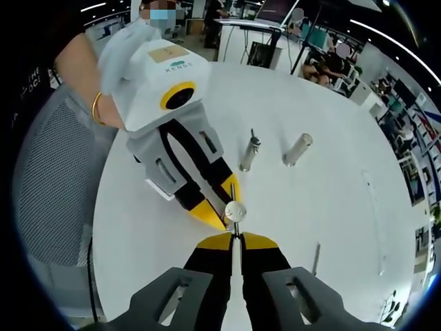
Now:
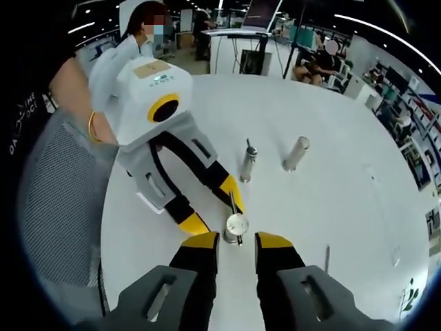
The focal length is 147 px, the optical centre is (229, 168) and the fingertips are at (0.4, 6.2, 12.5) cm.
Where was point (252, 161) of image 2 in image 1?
[255, 151]
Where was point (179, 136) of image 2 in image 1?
[186, 127]
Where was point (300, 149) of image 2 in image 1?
[302, 145]
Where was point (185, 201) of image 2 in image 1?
[196, 187]
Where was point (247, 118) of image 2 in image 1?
[253, 109]
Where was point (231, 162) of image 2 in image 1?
[233, 150]
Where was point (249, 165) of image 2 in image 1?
[251, 154]
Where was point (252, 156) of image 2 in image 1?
[255, 146]
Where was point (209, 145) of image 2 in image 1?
[216, 140]
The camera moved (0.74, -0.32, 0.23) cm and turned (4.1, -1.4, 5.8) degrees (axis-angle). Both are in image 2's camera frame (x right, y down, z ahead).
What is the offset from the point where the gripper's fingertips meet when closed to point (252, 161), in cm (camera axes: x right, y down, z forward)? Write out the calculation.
Same point in image 1: (255, 151)
Lens distortion: small
Corrected for the turn = (255, 151) rotated by (-4.1, 1.4, -5.8) degrees = (257, 159)
Parallax in x = 257 - 252 = 5 px, too small to triangulate
Depth: about 17.4 cm
Right of the camera = (x - centre x) * depth / focal length = (252 - 229) * 17.4 / 147 = 2.7 cm
Down from the camera = (y - centre y) * depth / focal length = (161 - 168) * 17.4 / 147 = -0.8 cm
From the fingertips = (right, down, depth) - fingertips = (2.7, -0.8, 17.4) - (0.4, 6.2, 12.5) = (2.3, -7.0, 4.9) cm
If I closed now, would that point be between the fingertips? no
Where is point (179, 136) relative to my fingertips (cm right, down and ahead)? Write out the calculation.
Same point in image 1: (186, 127)
Lens distortion: small
Corrected for the turn = (186, 127) rotated by (-4.1, 1.4, -5.8) degrees = (187, 143)
Parallax in x = 187 - 179 = 8 px, too small to triangulate
Depth: about 14.1 cm
Right of the camera: about -5.1 cm
Down from the camera: about -3.2 cm
From the fingertips = (right, down, depth) - fingertips = (-5.1, -3.2, 14.1) - (0.4, 6.2, 12.5) = (-5.5, -9.4, 1.6) cm
If I closed now, would that point be between the fingertips? no
